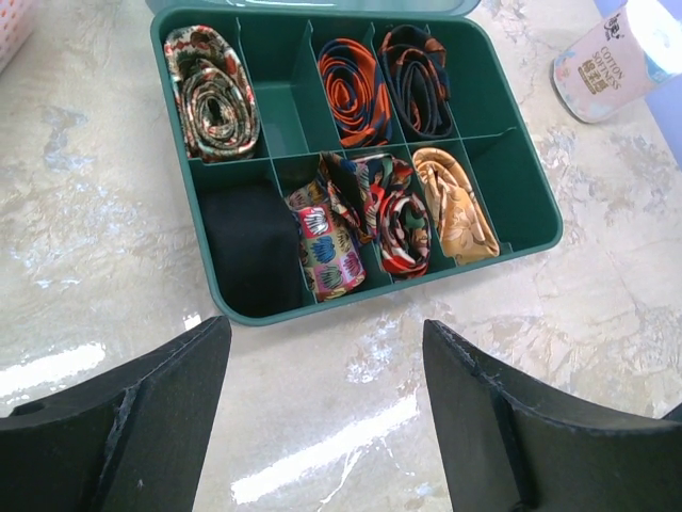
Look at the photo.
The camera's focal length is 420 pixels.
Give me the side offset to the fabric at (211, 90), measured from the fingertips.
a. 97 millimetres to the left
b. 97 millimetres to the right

a. 97 millimetres to the left

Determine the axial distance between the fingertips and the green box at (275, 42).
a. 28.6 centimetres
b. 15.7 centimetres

a. 28.6 centimetres

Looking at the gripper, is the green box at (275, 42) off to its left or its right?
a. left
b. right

a. left

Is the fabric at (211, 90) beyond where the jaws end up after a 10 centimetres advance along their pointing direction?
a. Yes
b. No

a. Yes

